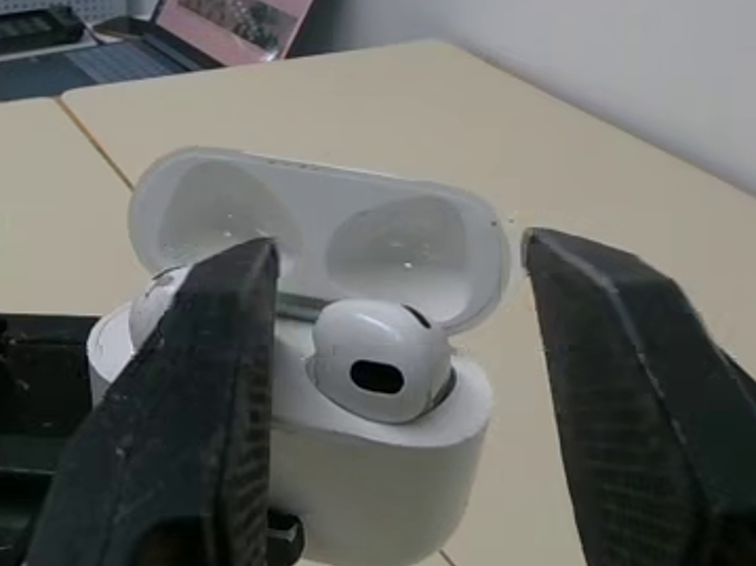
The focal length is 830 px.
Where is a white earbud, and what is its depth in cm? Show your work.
Position in the image: (382, 365)
Edges: (314, 352), (451, 371)
Size in pixels = √((451 - 314)² + (371 - 352)²) = 138 px
Actual size ≈ 1.7 cm
Depth = focal length · actual size / size in pixels = 830 · 1.7 / 138 = 10.2 cm
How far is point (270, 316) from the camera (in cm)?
9.4
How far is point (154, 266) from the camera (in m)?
0.12
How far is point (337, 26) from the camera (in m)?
1.02
